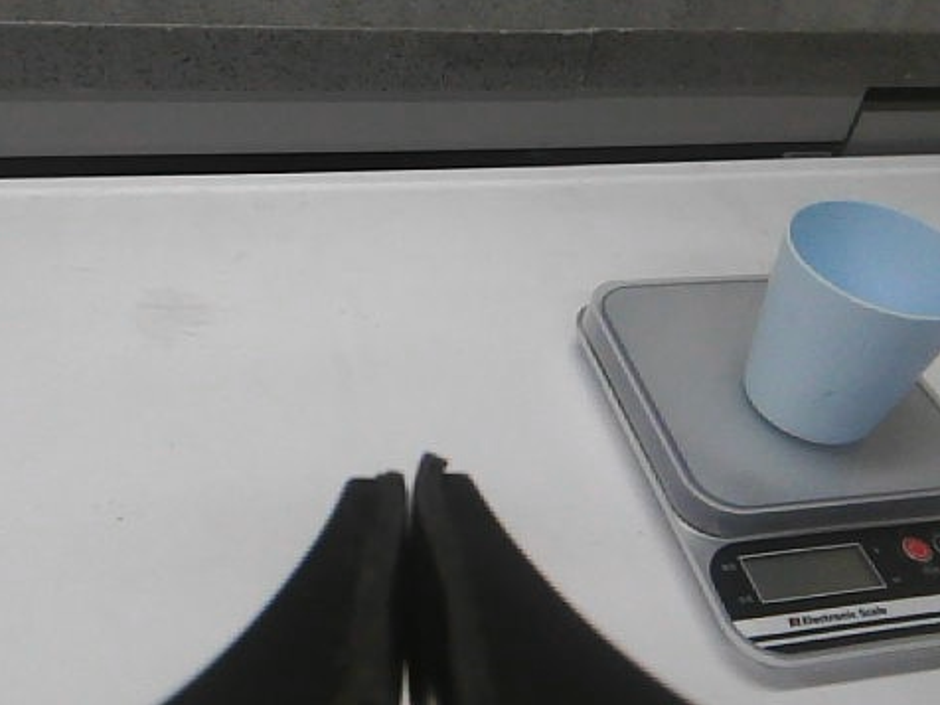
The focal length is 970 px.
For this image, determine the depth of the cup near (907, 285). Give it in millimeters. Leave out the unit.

399

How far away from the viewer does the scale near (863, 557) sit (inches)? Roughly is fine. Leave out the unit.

15

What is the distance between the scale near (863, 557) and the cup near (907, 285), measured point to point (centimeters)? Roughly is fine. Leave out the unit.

11

